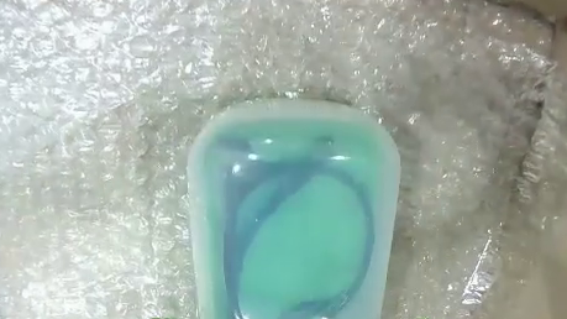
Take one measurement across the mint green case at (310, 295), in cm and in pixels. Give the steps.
True size ≈ 6.1 cm
Opposite edges: (198, 300), (383, 293)
Size in the image = sqrt((383 - 198)^2 + (300 - 293)^2) = 185 px
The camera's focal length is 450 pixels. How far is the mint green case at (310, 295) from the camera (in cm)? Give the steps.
Depth = focal length * true size / size in the image = 450 * 6.1 / 185 = 14.8 cm
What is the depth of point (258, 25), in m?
0.126
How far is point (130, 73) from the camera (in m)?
0.129
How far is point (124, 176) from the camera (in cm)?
14.3
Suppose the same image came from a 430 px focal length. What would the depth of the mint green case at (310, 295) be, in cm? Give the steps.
Depth = focal length * true size / size in the image = 430 * 6.1 / 185 = 14.2 cm
